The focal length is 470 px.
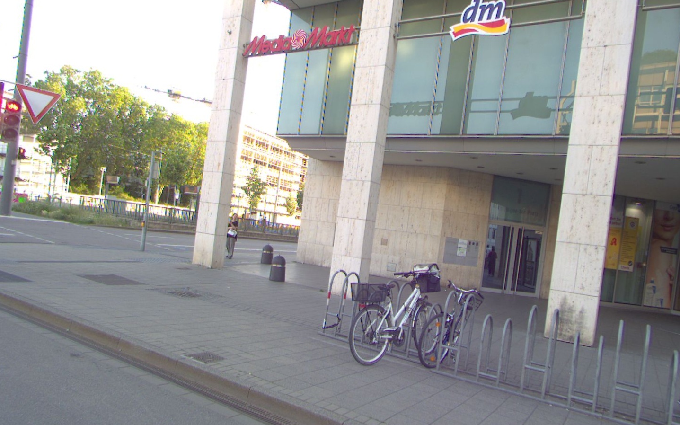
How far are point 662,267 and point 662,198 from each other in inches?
111

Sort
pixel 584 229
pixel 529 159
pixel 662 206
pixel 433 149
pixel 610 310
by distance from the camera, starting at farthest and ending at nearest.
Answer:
pixel 662 206
pixel 610 310
pixel 433 149
pixel 529 159
pixel 584 229

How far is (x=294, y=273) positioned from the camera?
15.6 m

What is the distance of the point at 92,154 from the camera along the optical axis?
76.6 meters

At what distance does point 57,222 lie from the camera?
24.1 meters

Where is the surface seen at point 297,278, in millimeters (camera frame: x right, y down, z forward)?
(-1296, 1992, 14392)

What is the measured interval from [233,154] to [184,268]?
11.9ft

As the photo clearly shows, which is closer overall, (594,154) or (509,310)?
(594,154)

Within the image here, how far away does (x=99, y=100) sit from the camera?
77.8 metres

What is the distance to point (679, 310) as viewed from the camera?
17931 mm

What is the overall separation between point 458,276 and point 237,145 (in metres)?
8.85

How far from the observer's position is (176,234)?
30.0 metres

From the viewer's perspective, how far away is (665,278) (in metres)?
18.1

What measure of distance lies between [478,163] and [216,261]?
880cm

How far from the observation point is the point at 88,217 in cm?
2705

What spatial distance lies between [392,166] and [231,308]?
35.1 ft

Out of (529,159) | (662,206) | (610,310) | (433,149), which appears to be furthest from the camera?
(662,206)

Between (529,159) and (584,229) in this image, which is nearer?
(584,229)

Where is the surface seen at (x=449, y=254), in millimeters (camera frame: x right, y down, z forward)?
(3949, 1472, 16753)

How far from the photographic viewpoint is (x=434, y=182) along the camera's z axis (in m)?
17.1

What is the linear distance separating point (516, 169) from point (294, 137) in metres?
7.71

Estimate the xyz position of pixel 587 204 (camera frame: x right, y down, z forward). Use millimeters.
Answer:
(4701, -136, 8856)

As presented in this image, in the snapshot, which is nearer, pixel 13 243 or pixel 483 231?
pixel 13 243
